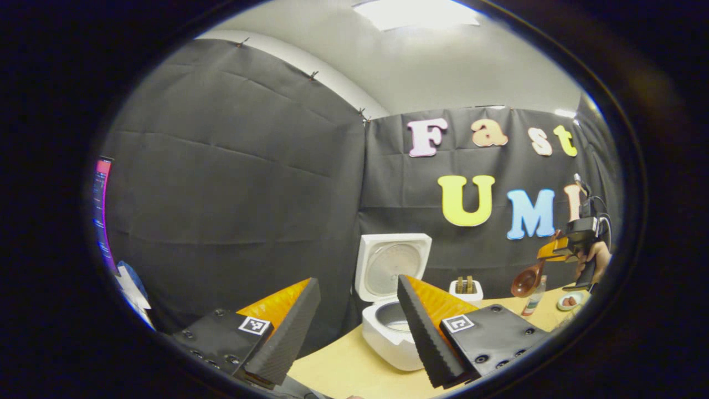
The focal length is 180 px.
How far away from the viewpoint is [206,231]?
48.5 cm

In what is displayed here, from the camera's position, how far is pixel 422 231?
0.960 metres

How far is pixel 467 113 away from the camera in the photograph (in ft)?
3.098

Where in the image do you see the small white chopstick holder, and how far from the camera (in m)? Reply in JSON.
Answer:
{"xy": [465, 288], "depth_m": 0.519}

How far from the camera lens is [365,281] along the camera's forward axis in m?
0.478

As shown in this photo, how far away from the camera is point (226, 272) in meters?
0.528

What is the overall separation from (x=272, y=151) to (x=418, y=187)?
2.813 ft

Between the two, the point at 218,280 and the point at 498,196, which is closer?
the point at 218,280

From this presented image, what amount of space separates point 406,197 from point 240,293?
1.088 metres

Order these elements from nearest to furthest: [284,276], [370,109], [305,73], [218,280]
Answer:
1. [218,280]
2. [284,276]
3. [305,73]
4. [370,109]

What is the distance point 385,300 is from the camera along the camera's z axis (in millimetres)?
512

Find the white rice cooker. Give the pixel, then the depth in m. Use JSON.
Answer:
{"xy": [388, 327], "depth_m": 0.348}

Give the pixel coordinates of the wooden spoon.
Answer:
[526, 280]

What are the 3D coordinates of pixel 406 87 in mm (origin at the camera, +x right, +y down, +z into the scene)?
(814, -2096, 2203)

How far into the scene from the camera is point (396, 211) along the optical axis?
42.54 inches

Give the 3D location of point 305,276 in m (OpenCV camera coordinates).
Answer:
(-0.269, 0.455, 0.841)

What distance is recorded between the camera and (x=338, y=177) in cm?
111.7

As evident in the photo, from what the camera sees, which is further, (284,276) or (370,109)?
(370,109)

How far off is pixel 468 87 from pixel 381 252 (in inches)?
112.55

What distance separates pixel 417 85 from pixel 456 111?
169.6 centimetres
